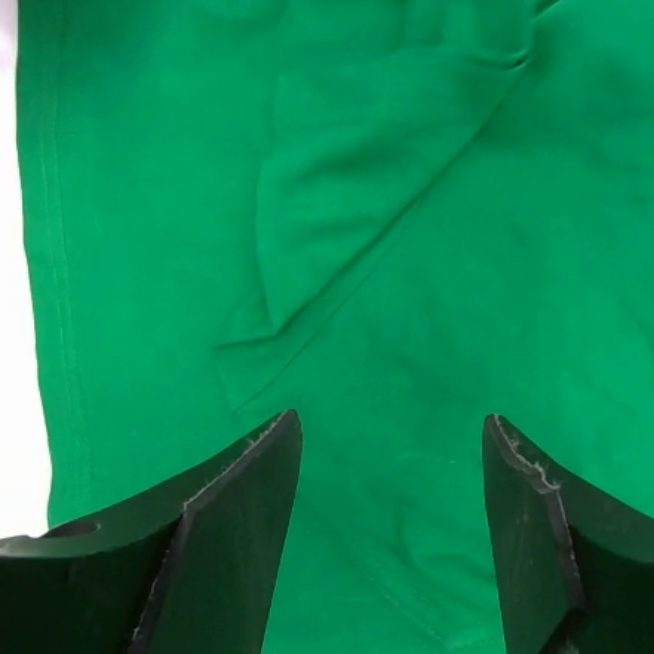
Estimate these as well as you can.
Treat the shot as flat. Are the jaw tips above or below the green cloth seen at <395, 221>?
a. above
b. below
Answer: b
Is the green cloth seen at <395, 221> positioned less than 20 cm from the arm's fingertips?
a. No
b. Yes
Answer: b
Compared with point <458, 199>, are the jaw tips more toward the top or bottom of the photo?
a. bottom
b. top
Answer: a
